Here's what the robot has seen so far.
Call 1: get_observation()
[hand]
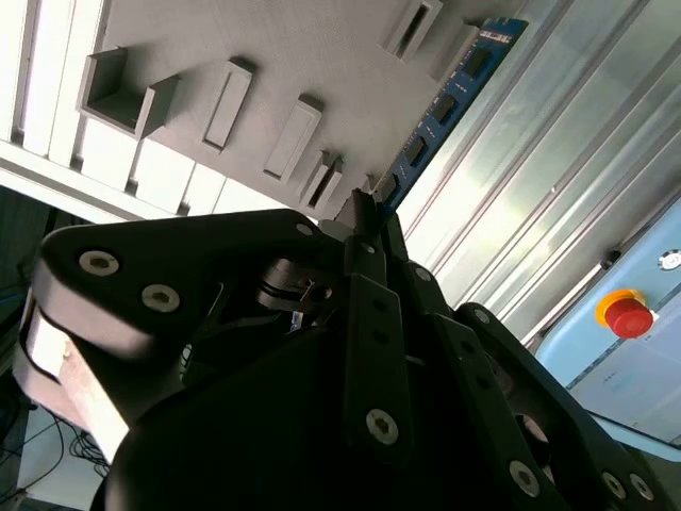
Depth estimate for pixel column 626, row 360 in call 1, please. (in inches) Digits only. 13.9
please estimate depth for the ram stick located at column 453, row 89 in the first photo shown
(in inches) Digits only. 6.4
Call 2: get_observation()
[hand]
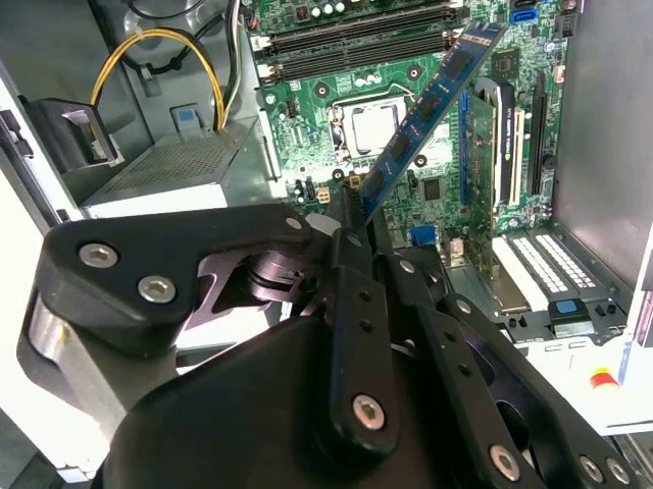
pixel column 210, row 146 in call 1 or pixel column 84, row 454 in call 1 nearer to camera pixel column 210, row 146 in call 1
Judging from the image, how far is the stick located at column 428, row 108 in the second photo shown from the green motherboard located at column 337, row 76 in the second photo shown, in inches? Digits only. 7.5
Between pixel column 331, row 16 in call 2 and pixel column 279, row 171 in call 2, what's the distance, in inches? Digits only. 5.2
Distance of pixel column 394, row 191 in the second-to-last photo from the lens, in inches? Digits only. 6.3
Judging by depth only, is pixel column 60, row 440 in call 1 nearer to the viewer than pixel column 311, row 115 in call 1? no
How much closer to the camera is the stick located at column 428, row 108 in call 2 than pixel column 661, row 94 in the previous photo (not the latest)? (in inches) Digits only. 4.7
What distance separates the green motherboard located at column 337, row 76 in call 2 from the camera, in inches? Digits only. 12.7
